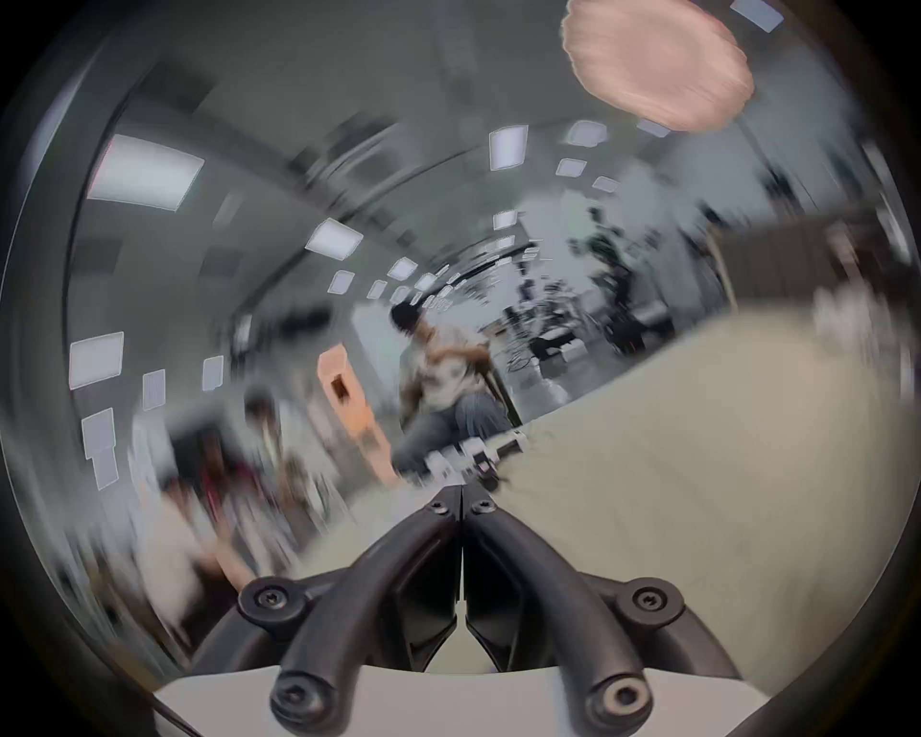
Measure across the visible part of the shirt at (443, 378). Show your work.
True size ≈ 50.3 cm
Endpoints: (443, 326), (443, 409)
Size in the image = 409 − 326 = 83 px
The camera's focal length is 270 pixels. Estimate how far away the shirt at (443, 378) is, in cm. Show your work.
Distance from the camera = focal length × true size ÷ size in the image = 270 × 50.3 ÷ 83 = 163.6 cm
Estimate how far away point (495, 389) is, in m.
1.461
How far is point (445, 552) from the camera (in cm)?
7.8
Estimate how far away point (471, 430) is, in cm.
123.3
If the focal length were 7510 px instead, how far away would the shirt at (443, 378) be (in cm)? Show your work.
Distance from the camera = focal length × true size ÷ size in the image = 7510 × 50.3 ÷ 83 = 4551.2 cm
